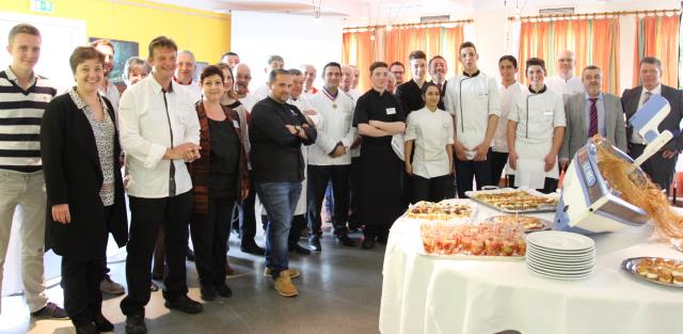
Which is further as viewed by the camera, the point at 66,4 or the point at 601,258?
the point at 66,4

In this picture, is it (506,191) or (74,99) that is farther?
(506,191)

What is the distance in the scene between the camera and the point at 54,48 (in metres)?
5.95

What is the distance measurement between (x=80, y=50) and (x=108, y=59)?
36.0 inches

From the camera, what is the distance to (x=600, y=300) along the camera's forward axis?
1.53 meters

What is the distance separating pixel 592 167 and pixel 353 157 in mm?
2797

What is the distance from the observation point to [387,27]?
868 centimetres

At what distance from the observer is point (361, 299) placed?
3.36 meters

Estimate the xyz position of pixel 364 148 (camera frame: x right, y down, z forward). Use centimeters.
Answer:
(19, -15, 438)

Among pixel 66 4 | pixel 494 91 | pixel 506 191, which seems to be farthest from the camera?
pixel 66 4

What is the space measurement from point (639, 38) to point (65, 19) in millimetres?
7264

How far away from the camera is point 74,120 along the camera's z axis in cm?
250

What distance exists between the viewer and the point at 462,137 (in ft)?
14.3

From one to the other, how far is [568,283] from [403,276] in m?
0.62

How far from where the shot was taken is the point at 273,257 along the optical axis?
3.43 meters

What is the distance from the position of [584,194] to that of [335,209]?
3010 millimetres

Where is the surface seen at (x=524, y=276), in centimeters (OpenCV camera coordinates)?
(59, 35, 168)

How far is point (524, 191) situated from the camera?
3004 mm

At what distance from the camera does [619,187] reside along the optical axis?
2.07 m

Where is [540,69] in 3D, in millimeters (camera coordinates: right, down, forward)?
(1597, -779, 4195)

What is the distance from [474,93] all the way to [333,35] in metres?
4.34

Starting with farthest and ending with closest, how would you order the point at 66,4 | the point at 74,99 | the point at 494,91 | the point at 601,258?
the point at 66,4 > the point at 494,91 > the point at 74,99 > the point at 601,258
